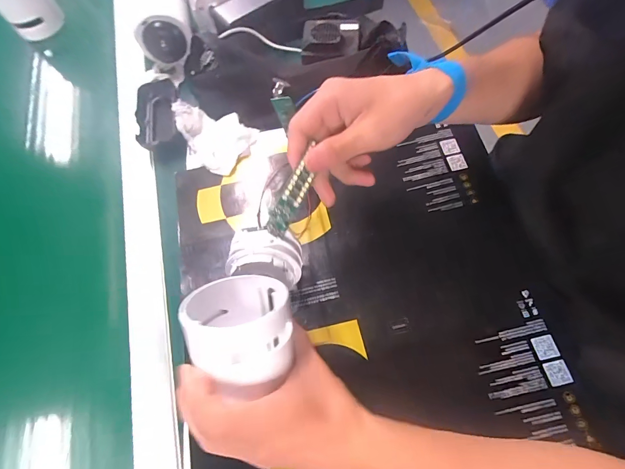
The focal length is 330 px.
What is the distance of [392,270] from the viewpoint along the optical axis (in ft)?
1.15

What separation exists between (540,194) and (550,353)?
148 mm

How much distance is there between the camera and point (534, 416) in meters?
0.29

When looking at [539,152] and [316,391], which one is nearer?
[316,391]

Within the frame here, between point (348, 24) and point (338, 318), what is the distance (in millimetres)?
405

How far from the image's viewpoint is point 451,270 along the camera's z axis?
343 mm

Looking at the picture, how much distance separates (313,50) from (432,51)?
1886 millimetres

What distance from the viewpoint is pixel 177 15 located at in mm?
473

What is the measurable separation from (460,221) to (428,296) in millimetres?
90

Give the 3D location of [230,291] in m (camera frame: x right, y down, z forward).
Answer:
(-0.069, 0.048, 0.279)

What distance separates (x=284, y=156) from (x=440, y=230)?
0.20m

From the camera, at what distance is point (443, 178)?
15.06 inches

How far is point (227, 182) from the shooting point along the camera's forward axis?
401 millimetres

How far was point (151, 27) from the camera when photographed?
0.42 meters

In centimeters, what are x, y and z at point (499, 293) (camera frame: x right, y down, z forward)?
(18.6, 5.9, 33.0)

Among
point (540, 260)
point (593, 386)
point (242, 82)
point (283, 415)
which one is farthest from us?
point (242, 82)

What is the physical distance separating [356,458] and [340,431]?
0.071 feet

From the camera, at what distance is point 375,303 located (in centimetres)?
33.5

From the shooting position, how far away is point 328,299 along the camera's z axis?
0.34 meters

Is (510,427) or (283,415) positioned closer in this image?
(283,415)

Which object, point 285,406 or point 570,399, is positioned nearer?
point 285,406

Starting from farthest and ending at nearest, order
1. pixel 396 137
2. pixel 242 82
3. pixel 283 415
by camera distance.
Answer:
pixel 242 82 > pixel 396 137 > pixel 283 415

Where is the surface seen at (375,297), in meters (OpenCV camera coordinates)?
(0.064, 0.064, 0.338)
